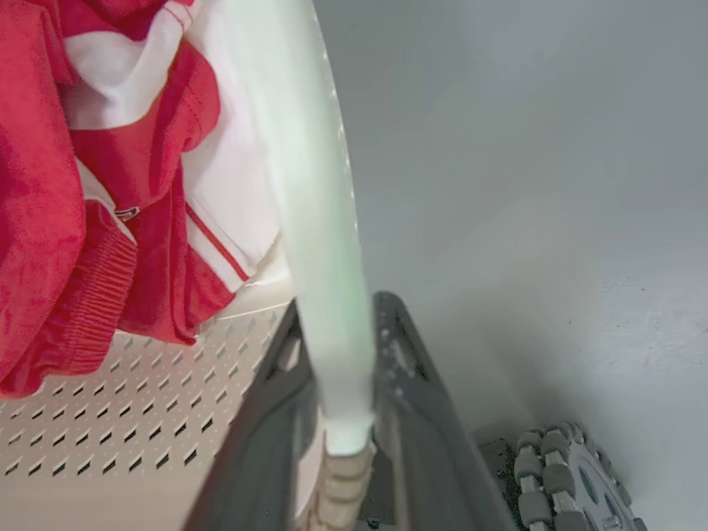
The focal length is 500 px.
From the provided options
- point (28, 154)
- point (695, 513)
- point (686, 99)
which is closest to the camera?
point (28, 154)

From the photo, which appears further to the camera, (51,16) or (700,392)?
(700,392)

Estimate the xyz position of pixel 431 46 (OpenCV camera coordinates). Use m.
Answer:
(0.055, -0.156, 0.359)

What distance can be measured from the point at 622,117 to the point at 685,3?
0.248ft

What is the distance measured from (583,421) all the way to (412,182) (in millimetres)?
258

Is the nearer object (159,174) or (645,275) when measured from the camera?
(159,174)

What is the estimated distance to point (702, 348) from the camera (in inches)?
15.36

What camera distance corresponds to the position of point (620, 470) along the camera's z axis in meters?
0.442

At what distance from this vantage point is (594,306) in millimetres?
401

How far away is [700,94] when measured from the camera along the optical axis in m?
0.333

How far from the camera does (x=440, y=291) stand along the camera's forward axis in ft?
1.399

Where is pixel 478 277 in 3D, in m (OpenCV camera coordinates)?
(0.102, 0.009, 0.416)

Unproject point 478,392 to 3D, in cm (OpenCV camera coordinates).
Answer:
(10.7, 11.0, 43.4)

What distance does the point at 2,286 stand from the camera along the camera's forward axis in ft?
0.630

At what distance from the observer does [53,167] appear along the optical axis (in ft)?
0.629

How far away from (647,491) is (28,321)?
500mm

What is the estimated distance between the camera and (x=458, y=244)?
1.341 ft

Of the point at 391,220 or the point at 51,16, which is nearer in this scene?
the point at 51,16

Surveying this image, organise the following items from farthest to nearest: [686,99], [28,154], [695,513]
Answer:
[695,513] → [686,99] → [28,154]

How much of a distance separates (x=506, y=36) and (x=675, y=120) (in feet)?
0.417

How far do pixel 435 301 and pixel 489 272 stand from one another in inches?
2.00

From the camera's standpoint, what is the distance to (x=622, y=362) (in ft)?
1.348

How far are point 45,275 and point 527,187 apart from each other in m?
0.320
